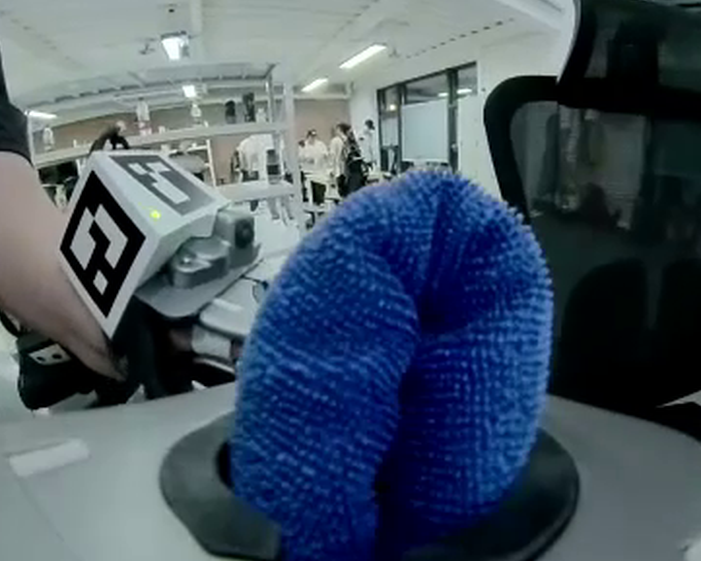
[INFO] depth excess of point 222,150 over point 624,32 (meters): 4.85
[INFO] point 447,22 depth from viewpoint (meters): 2.77
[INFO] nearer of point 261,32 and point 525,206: point 525,206
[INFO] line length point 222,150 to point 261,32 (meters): 2.66
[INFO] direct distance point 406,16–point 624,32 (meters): 3.78
